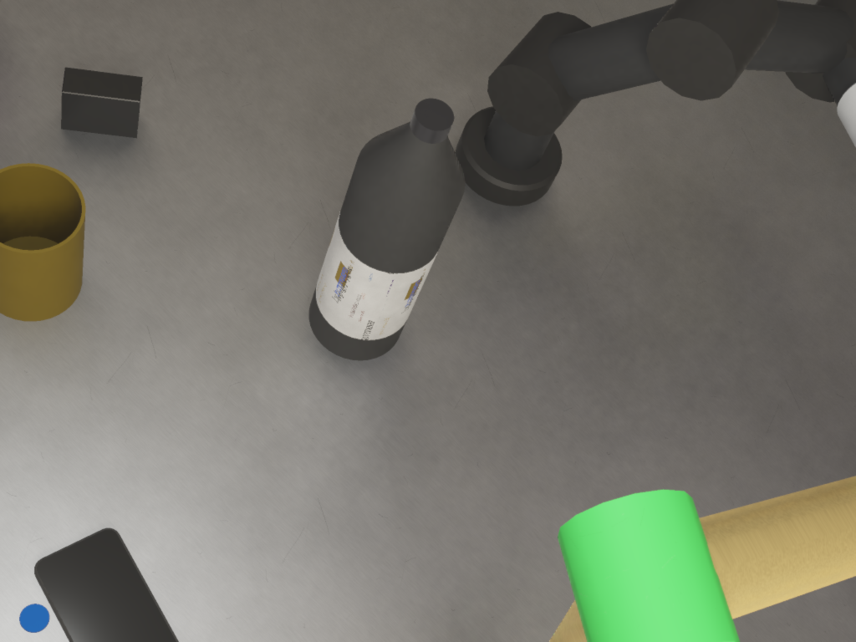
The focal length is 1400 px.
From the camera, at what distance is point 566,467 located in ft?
4.188

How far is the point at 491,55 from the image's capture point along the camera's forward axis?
1.500m

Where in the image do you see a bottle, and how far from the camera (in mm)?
(388, 234), 1102 mm

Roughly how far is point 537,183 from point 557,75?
152 mm

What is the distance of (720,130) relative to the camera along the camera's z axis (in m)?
1.524

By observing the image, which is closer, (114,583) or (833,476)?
(114,583)

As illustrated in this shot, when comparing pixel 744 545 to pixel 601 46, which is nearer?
pixel 744 545

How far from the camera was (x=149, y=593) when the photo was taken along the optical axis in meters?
1.123

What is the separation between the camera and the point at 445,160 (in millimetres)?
1066

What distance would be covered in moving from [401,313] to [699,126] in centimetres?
47.9

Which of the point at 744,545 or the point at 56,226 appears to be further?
the point at 56,226

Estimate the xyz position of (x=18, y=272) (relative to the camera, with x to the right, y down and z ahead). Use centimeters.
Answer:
(-33.6, -4.0, 115.2)

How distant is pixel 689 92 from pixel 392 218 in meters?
0.281

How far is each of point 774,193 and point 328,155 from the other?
481mm

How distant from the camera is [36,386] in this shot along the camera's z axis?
3.921 feet

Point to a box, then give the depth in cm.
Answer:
[100,102], 129.3 cm

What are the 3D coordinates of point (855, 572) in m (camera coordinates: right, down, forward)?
(0.226, 0.133, 0.742)

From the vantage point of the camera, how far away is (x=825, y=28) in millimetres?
1251

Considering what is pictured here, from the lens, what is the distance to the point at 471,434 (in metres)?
1.270
